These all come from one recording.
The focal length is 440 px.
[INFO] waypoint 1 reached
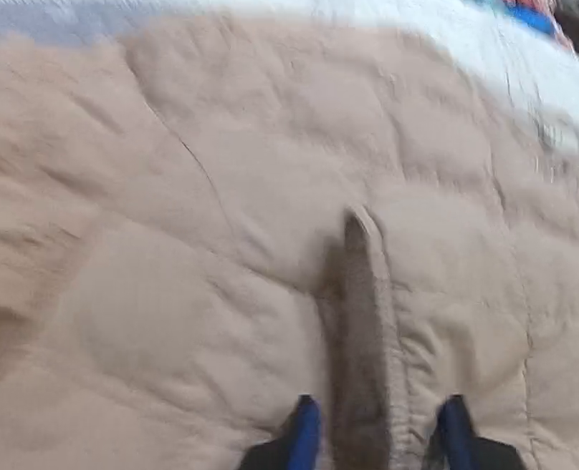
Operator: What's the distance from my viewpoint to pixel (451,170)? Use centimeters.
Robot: Roughly 20.7cm.
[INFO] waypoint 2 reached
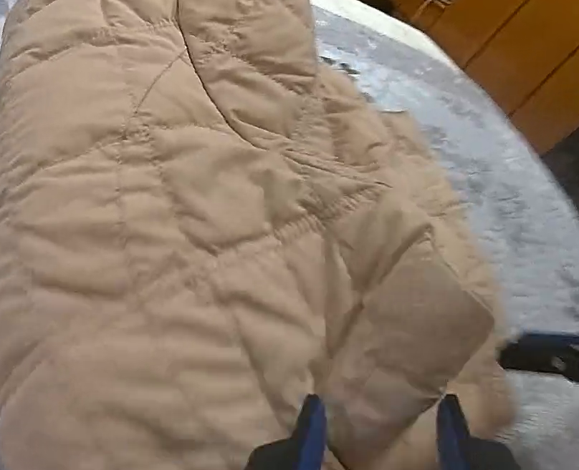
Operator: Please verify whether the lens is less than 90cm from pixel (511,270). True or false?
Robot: True.
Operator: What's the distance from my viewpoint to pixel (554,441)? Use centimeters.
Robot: Roughly 29.1cm.
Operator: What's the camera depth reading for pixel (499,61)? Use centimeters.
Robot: Roughly 169.2cm.
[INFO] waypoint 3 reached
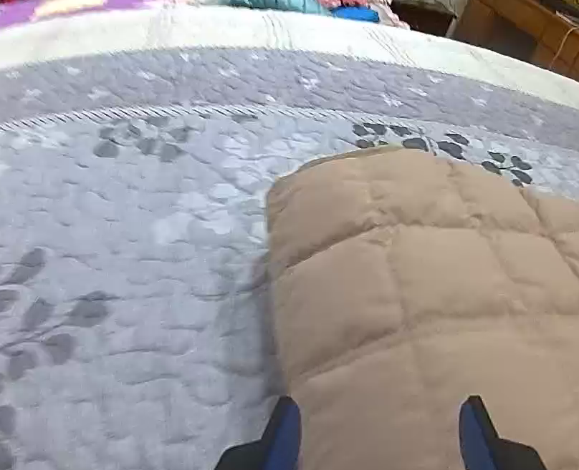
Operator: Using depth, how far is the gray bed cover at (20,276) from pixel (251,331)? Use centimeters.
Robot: Roughly 15.7cm.
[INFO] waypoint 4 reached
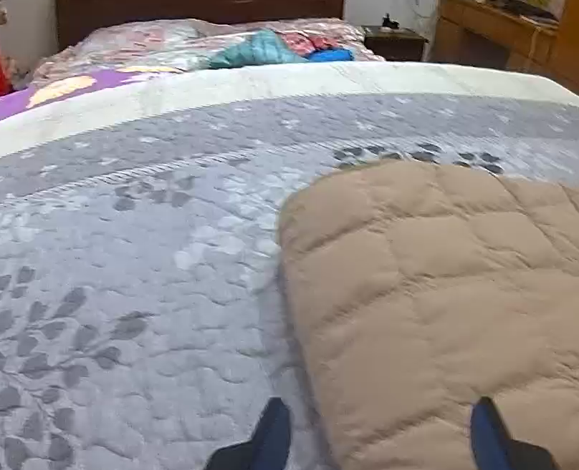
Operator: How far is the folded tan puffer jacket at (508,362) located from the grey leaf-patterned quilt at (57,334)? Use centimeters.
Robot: Roughly 29.1cm.
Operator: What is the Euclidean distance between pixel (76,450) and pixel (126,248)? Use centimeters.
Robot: Roughly 17.7cm.
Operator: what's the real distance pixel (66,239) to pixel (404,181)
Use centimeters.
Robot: Roughly 29.5cm.
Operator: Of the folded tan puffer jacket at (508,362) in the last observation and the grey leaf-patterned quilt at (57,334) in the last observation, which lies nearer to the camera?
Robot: The folded tan puffer jacket.
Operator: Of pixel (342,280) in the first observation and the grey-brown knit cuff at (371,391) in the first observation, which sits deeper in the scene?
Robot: Pixel (342,280) in the first observation.
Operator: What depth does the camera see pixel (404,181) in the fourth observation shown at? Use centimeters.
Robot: Roughly 28.2cm.
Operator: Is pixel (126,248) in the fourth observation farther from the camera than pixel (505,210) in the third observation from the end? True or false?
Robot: False.
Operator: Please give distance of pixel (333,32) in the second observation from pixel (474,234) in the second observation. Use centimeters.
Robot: Roughly 36.4cm.
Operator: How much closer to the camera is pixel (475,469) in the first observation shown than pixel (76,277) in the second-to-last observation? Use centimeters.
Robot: 17.4cm.
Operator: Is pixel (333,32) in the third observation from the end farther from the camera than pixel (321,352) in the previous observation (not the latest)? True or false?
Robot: True.
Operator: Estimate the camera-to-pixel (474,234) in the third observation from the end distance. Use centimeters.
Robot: Roughly 40.3cm.
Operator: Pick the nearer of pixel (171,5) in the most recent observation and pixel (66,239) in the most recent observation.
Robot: Pixel (66,239) in the most recent observation.
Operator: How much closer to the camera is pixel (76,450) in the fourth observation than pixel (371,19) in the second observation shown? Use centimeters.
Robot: 56.1cm.
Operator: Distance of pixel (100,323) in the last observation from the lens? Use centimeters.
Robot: Roughly 29.1cm.
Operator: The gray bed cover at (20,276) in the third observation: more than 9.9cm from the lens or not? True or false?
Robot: True.
